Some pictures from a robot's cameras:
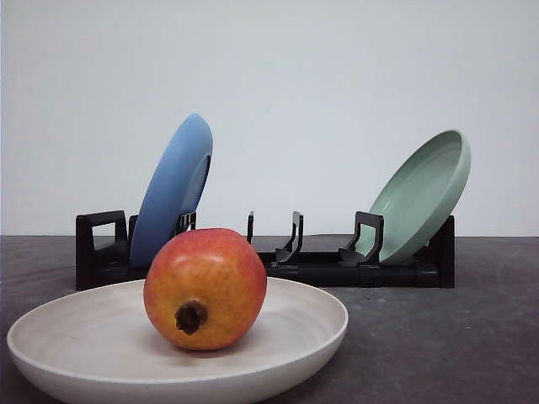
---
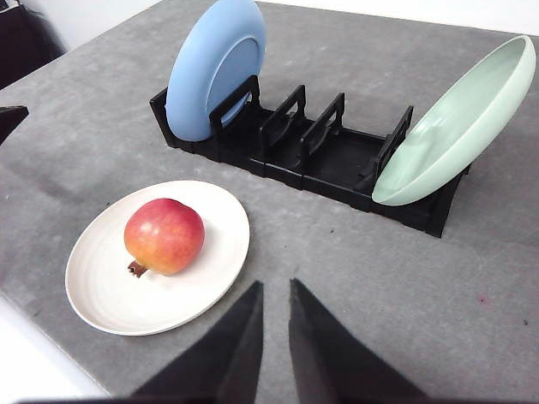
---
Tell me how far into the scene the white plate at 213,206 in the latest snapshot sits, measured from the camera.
47.3 cm from the camera.

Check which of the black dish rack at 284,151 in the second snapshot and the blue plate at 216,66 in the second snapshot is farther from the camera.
The black dish rack.

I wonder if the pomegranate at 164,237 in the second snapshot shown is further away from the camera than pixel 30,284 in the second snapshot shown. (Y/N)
N

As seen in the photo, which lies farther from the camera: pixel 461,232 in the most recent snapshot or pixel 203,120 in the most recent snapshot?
Pixel 203,120 in the most recent snapshot, I'd say.

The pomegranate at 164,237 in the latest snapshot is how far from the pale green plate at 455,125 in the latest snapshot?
About 33.3 cm, straight-line.

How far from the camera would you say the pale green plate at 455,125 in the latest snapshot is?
Looks like 42.6 cm.

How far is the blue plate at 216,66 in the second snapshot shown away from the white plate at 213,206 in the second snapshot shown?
I get 16.4 cm.

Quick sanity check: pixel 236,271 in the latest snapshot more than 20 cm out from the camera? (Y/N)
Y

